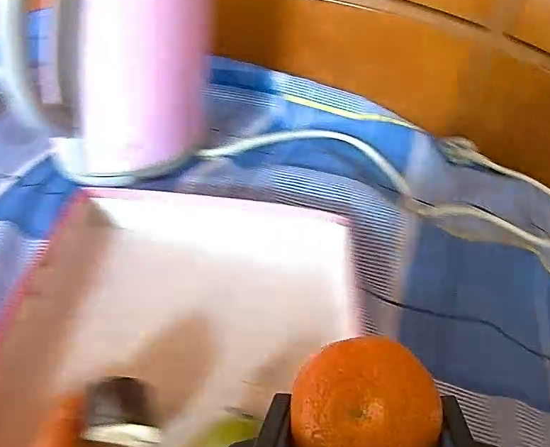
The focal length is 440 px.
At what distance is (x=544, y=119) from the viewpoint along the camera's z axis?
42.4cm

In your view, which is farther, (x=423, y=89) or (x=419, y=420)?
(x=423, y=89)

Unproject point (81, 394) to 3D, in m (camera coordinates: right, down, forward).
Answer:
(-0.100, 0.079, 0.190)

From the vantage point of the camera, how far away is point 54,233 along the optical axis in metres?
0.245

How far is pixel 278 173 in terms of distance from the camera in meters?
0.352

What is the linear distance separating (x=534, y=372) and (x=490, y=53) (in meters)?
0.341

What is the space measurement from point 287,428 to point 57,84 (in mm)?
287

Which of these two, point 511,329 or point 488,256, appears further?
point 488,256

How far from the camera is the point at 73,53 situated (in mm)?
266

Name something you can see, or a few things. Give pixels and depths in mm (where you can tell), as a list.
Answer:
- pink kettle (133, 32): 274 mm
- green fruit (232, 436)
- pink box (197, 252): 281 mm

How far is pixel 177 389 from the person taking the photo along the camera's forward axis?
0.202m

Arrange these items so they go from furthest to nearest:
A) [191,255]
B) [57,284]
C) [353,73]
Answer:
[353,73], [191,255], [57,284]

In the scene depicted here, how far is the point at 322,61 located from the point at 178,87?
0.667ft

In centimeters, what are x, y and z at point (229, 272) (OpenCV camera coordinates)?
(-2.8, 3.0, 27.1)

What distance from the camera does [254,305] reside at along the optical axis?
251mm

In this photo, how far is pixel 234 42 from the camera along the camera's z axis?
479mm

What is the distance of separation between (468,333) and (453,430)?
0.636ft

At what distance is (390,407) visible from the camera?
9.0 cm
